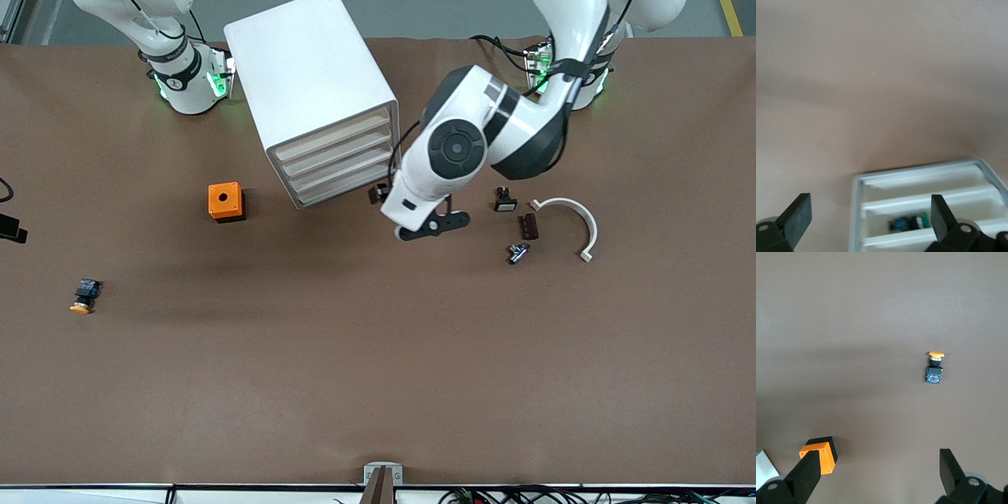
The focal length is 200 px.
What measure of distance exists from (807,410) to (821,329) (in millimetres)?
224

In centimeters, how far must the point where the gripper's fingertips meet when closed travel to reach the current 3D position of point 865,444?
45.0

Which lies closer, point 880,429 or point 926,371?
point 926,371

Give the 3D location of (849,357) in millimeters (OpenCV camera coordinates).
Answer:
(-85, -52, 534)

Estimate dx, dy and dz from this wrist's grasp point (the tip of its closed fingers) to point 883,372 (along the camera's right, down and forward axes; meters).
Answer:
(0.006, -0.075, 0.375)

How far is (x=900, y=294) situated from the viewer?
490mm

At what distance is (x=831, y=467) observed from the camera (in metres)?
0.546

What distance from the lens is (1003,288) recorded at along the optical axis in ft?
1.551

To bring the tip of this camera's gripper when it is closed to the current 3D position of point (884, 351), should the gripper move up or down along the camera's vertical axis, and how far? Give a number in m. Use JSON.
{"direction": "up", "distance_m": 0.129}

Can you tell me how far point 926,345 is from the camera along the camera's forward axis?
51.6 centimetres

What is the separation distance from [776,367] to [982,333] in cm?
54.3

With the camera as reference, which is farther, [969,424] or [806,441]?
[806,441]

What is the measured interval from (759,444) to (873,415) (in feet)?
1.146

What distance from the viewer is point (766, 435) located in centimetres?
59.9

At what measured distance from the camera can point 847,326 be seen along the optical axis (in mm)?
515

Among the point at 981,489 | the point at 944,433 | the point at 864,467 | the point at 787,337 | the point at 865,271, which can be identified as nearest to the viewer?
the point at 981,489

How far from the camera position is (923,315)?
49.9cm

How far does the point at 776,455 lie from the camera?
613mm

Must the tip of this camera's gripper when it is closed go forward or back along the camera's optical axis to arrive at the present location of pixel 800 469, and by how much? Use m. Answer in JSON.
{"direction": "back", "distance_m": 0.036}

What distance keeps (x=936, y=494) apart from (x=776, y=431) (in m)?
0.517

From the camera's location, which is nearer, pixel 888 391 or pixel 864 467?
pixel 888 391

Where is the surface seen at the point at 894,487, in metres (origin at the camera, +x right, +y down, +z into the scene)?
(0.038, 0.338, 0.621)

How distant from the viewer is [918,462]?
0.596 m

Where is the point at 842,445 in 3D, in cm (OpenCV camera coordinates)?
(-11.5, 19.8, 59.6)

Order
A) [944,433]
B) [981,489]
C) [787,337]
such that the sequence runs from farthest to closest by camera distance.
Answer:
[944,433] → [787,337] → [981,489]

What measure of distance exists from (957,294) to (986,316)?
0.301 feet

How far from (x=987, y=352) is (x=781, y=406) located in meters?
0.574
